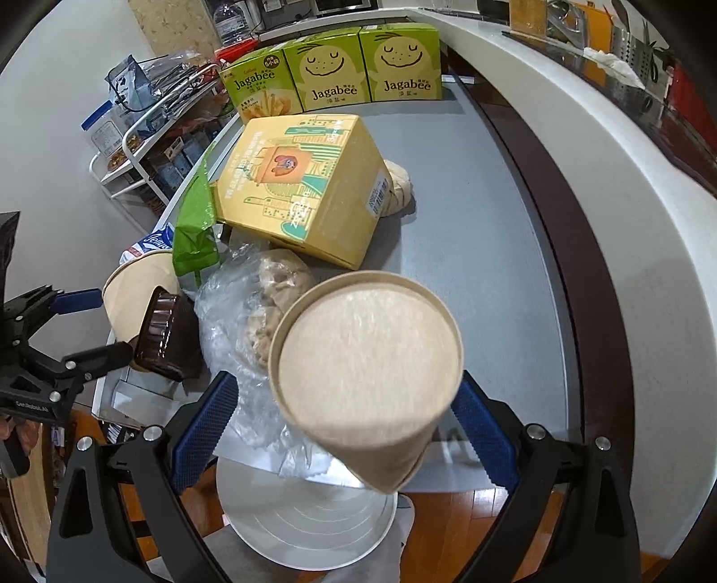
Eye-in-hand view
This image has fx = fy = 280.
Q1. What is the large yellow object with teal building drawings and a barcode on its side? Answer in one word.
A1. Box

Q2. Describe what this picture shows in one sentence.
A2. A black gripper with blue pads is at a pale beige paper cup over a grey tabletop that also holds snack packaging, a clear plastic bag and a dark brown plastic container.

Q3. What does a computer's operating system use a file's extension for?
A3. It often uses the extension to tell what type of file it is and which program should open it.

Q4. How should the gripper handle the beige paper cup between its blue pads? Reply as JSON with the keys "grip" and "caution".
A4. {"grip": "hold it lightly from both sides", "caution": "avoid squeezing hard, as the paper wall may crumple"}

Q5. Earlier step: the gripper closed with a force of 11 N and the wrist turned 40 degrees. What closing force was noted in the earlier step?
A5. The gripper closed with a force of 11 N.

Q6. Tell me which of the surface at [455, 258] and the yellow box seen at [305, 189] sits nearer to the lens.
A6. The yellow box seen at [305, 189] is nearer.

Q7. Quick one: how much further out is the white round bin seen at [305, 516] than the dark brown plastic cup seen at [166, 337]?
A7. by 27.0 centimetres

